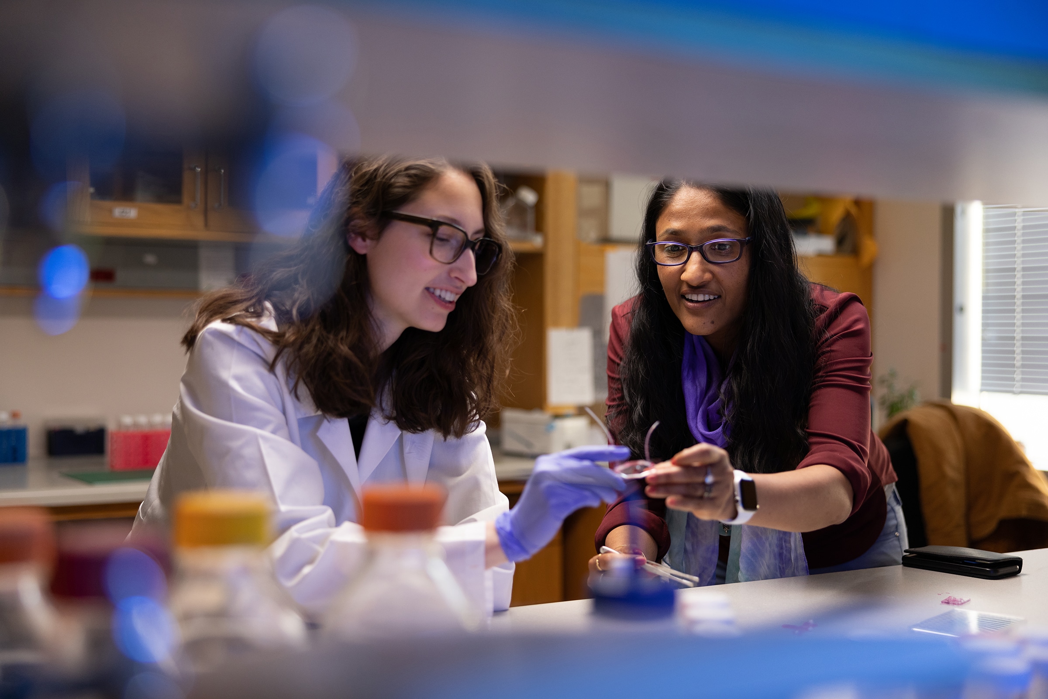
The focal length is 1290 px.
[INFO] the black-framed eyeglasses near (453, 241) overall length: 0.16 m.
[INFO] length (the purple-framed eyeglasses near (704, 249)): 0.15 m.
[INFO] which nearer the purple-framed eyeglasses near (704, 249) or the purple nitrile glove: The purple nitrile glove.
